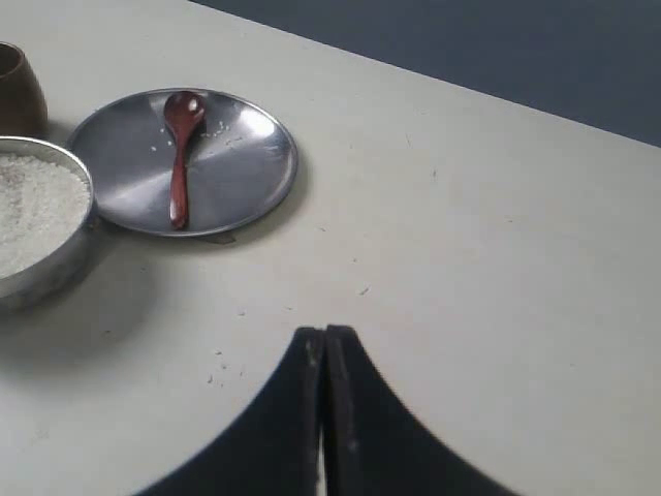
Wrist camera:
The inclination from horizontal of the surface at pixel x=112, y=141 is 17°.
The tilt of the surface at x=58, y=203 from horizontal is 18°.
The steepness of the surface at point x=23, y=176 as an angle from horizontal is 19°.
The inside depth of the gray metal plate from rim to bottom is 1.4 centimeters.
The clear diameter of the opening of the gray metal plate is 18.2 centimeters.
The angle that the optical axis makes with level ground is 49°.
